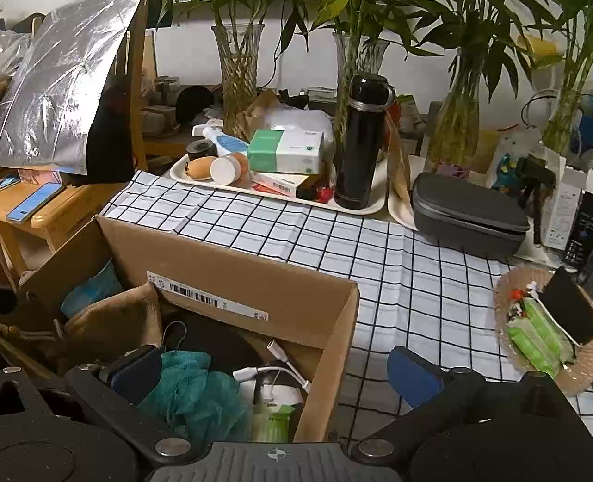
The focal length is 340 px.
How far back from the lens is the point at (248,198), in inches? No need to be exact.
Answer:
About 25 inches
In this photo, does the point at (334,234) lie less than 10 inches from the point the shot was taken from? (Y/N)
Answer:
N
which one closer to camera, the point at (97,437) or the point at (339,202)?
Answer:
The point at (97,437)
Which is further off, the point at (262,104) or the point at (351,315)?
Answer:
The point at (262,104)
